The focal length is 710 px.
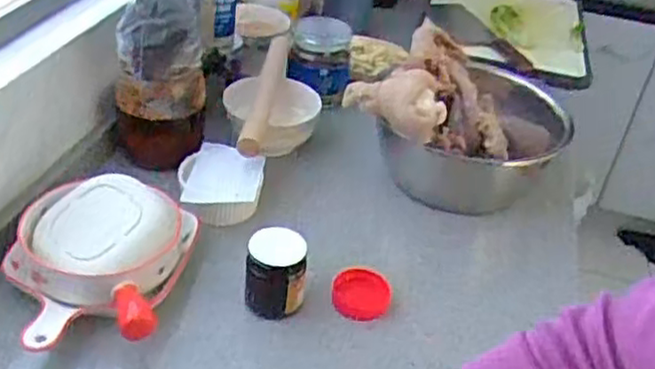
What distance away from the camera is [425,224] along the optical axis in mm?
819

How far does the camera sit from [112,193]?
683 millimetres

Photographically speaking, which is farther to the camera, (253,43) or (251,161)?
(253,43)

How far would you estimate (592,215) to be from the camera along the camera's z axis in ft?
5.694

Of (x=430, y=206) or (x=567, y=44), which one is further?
(x=567, y=44)

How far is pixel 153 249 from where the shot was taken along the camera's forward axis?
0.645 m

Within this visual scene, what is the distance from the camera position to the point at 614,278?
170.8 cm

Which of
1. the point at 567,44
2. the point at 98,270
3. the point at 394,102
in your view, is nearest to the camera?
the point at 98,270

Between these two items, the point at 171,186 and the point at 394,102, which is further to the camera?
the point at 171,186

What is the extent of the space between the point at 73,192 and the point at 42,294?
104 mm

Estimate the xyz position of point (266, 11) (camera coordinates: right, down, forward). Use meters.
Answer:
(-0.088, -0.251, 1.025)

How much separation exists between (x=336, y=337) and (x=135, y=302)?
195 millimetres

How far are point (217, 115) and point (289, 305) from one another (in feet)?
0.858

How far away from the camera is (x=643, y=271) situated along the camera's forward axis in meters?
1.778

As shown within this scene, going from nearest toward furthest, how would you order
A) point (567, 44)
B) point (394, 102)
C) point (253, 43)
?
1. point (394, 102)
2. point (253, 43)
3. point (567, 44)

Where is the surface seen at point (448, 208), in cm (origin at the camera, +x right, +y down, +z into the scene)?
(14.4, 2.8, 84.5)

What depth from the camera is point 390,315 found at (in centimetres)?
72.3

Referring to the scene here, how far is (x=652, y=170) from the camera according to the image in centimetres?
171.2

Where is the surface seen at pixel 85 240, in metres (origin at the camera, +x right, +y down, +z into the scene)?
(-0.227, 0.053, 0.663)

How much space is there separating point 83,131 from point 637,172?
1.390 meters

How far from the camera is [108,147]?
2.659ft

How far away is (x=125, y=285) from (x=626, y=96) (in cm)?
133.2

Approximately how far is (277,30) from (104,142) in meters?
0.331
